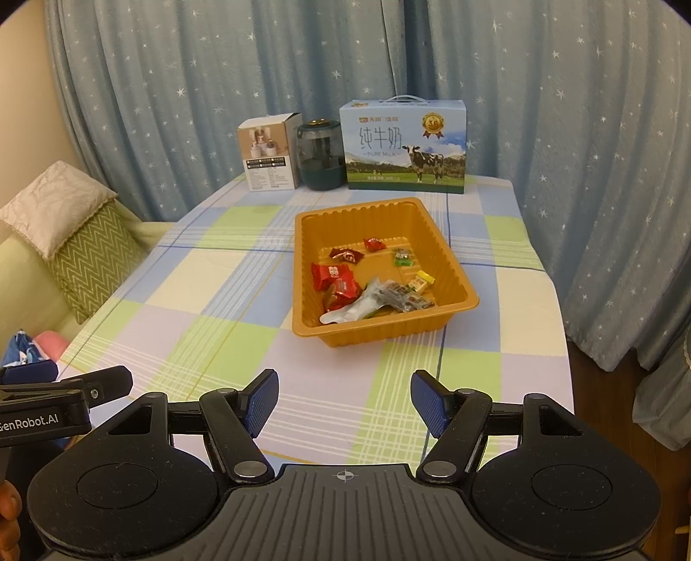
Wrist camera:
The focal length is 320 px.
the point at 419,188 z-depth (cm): 70
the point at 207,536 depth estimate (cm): 4
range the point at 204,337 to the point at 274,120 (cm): 55
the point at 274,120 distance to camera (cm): 69
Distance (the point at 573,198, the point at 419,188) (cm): 50
